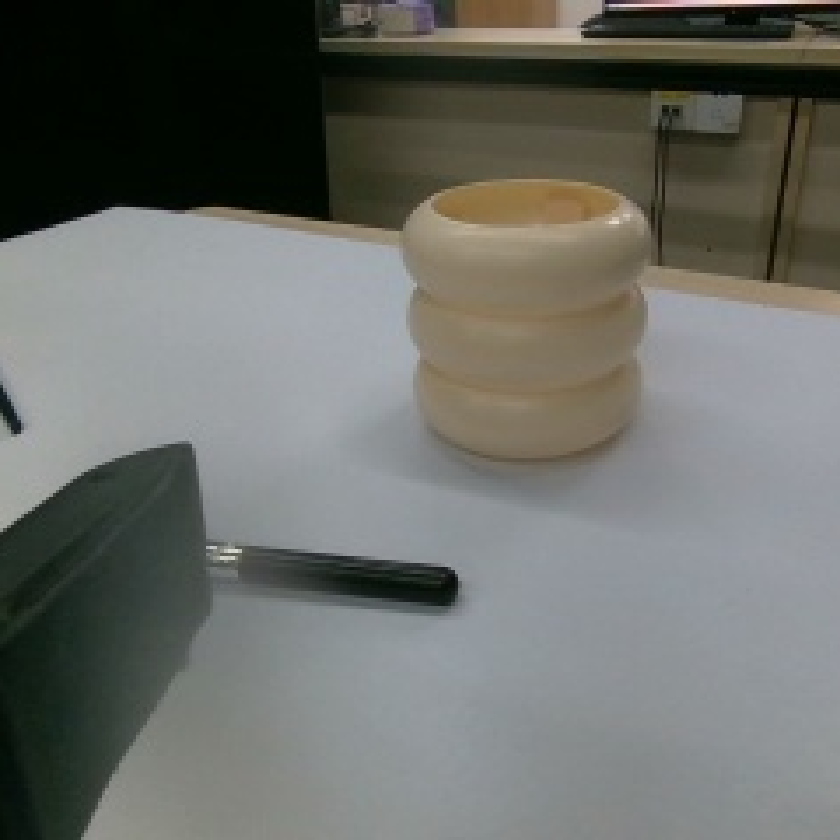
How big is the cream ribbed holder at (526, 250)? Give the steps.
Actual span ≈ 9.5 cm
Edges: (411, 318), (645, 318)
Apparent span = 645 - 411 = 234 px
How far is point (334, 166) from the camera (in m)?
1.848
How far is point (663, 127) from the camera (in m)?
1.479
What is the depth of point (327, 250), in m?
0.578
